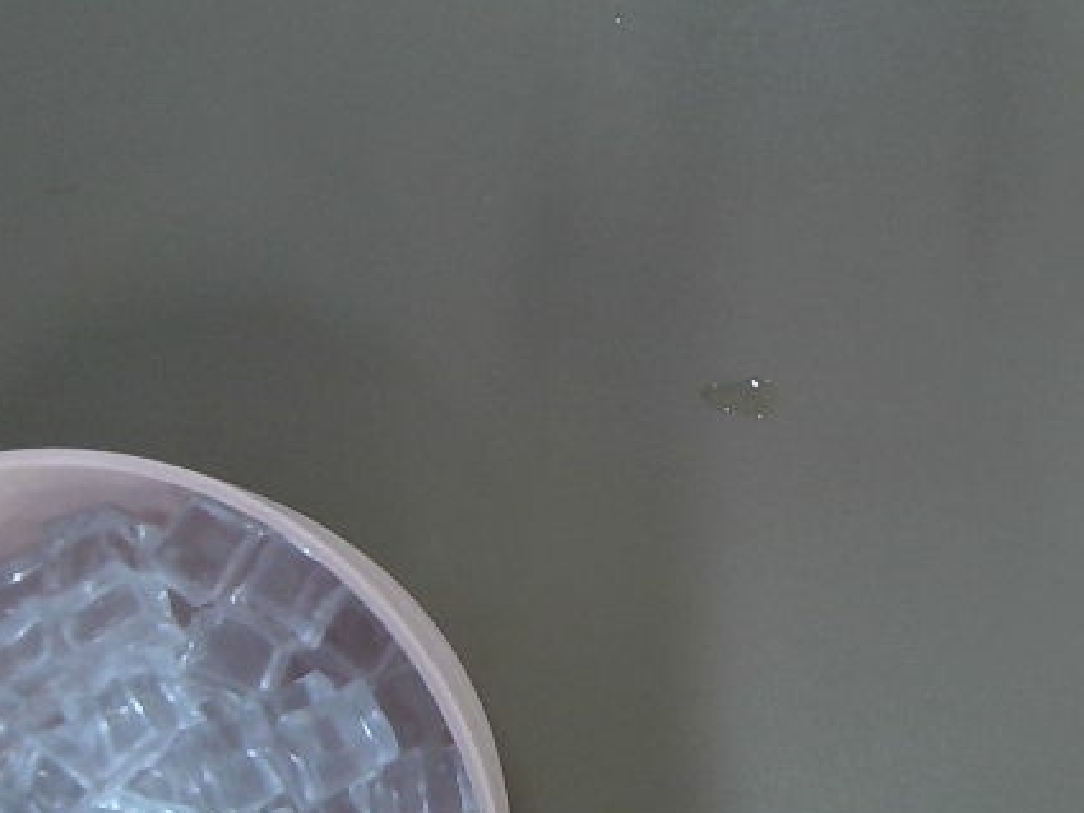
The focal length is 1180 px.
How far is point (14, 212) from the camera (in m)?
0.359
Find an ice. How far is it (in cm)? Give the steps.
Pixel: (340, 740)
Endpoints: (285, 765), (384, 718)
Size in pixels = √((384 - 285)² + (765 - 718)²) = 110 px
True size ≈ 2.7 cm
Distance from the camera = focal length · true size / size in pixels = 1180 · 2.7 / 110 = 29.0 cm
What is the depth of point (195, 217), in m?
0.356
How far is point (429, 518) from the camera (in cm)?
35.3
